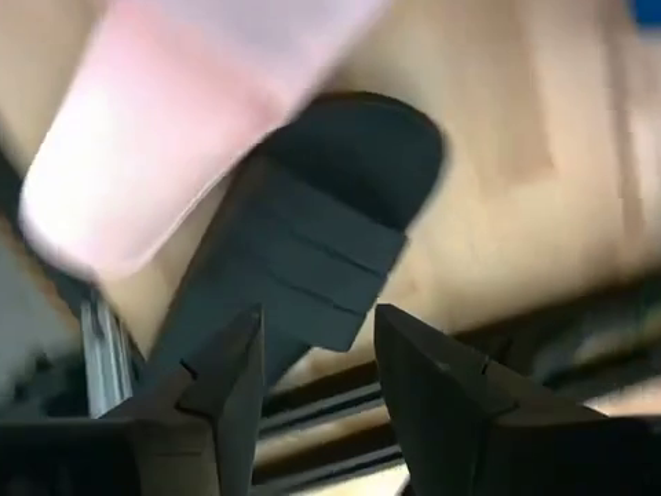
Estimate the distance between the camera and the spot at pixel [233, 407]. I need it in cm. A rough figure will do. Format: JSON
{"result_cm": 7}
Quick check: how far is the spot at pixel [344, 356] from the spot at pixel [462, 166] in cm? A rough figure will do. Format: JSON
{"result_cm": 14}
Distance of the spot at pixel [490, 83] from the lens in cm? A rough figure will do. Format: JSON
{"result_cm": 24}
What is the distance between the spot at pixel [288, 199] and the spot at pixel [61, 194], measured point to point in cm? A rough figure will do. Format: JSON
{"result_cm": 12}
